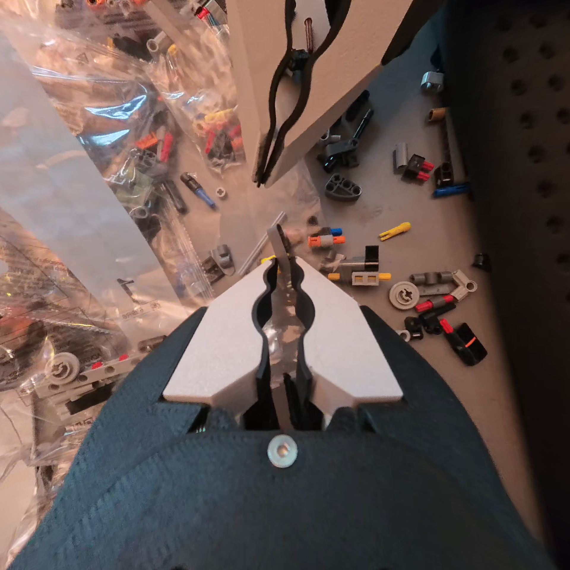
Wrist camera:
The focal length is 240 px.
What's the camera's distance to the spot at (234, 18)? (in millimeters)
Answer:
The spot at (234, 18) sits about 82 mm away.
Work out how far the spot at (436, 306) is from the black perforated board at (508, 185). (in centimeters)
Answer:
Estimated: 8.3 cm.
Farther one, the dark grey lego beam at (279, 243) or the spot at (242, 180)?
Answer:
Looks like the spot at (242, 180).
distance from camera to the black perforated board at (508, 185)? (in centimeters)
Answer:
About 14.4 cm.
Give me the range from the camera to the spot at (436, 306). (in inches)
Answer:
6.2 in or so.
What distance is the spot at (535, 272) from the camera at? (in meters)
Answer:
It's roughly 0.139 m from the lens.
